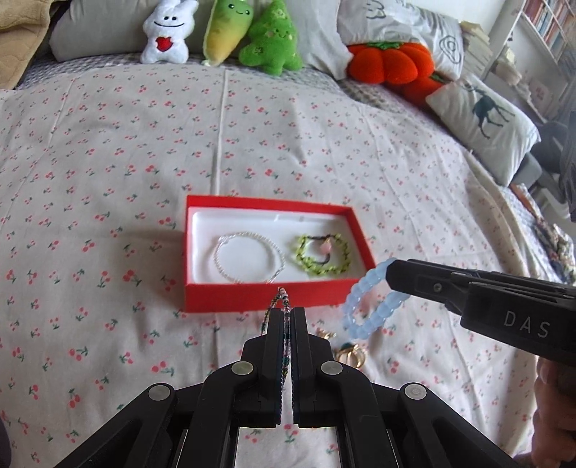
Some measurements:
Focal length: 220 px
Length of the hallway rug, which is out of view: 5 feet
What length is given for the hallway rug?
5 feet

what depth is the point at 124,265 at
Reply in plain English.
The scene depth at the point at 124,265 is 22.2 centimetres.

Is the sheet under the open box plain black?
No, it's pale with a floral print.

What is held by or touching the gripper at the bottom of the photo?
A thin twisted cord or bracelet hangs at the gripper's jaws.

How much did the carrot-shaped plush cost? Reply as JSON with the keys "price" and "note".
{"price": null, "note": "The photo doesn't show what it cost."}

